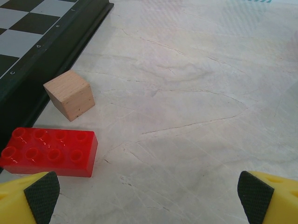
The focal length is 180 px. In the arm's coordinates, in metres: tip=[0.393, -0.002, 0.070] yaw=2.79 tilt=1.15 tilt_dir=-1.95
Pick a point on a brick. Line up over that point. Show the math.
Brick: at (49, 151)
Spot straight below the gripper: (142, 206)
Offset right in the picture ≈ -0.071 m
Offset up in the picture ≈ 0.033 m
Picture right, in the arm's axes = (cos(yaw), sin(yaw)) = (cos(2.79), sin(2.79)) = (-0.939, 0.344)
Picture up, in the arm's axes = (-sin(yaw), cos(yaw)) = (-0.344, -0.939)
Move = offset right · picture right + offset up · picture up = -0.071 · (-0.939, 0.344) + 0.033 · (-0.344, -0.939) = (0.055, -0.055) m
Goal = tip + move = (0.393, -0.002) + (0.055, -0.055) = (0.448, -0.057) m
Length of the move = √(0.055² + (-0.055)²) = 0.078 m
Lined up to begin with (within 0.02 m)? 0.078 ≥ 0.02, so no
